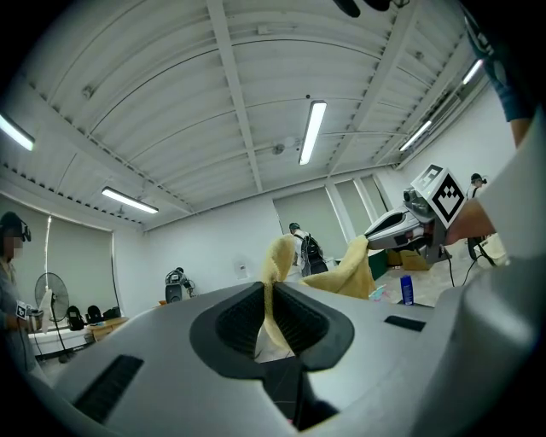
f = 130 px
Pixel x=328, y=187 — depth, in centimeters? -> 352.3 cm
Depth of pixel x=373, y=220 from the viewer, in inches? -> 127.4 in
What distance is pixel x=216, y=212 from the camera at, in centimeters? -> 332.5 cm
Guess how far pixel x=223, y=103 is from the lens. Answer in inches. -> 45.6 in
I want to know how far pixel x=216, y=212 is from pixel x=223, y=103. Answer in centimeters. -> 263.8 cm
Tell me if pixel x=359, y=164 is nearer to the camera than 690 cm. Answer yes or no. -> Yes
